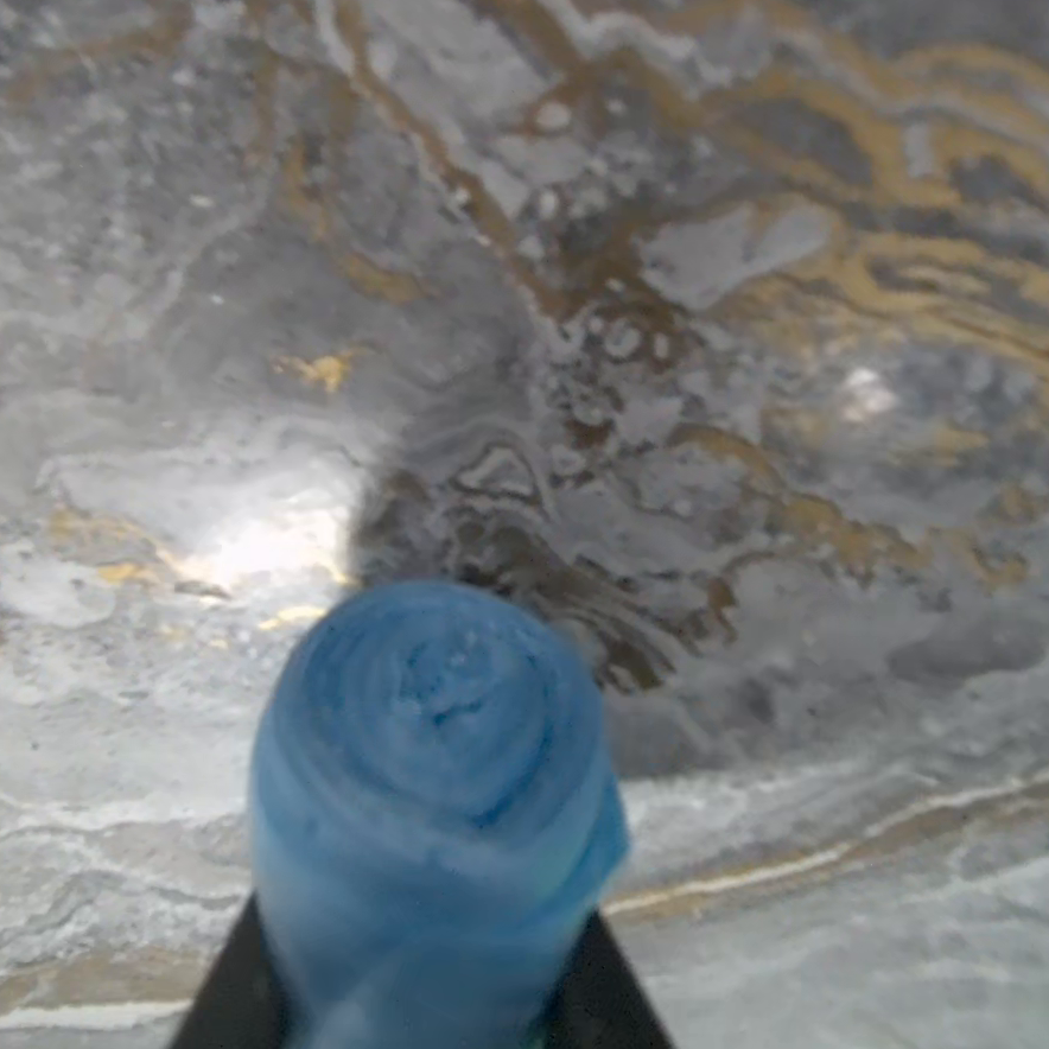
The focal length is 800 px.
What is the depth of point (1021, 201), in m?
0.07
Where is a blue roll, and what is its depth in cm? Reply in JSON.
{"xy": [502, 788], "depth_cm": 7.3}
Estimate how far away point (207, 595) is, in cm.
10.3
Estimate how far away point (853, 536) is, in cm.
8.6
